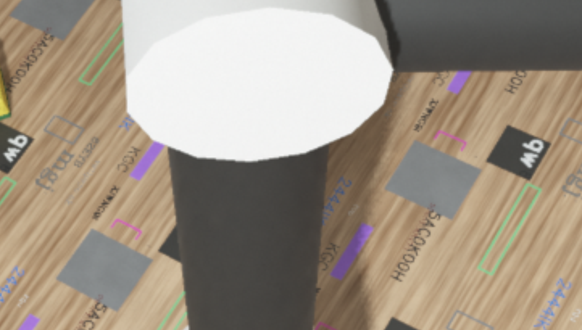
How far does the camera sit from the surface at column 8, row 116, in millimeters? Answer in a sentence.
The z-distance from the camera to the surface at column 8, row 116 is 1184 millimetres.
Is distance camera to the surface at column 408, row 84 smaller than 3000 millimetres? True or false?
True
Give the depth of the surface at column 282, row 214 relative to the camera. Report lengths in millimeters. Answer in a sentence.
The surface at column 282, row 214 lies at roughly 580 millimetres from the camera.
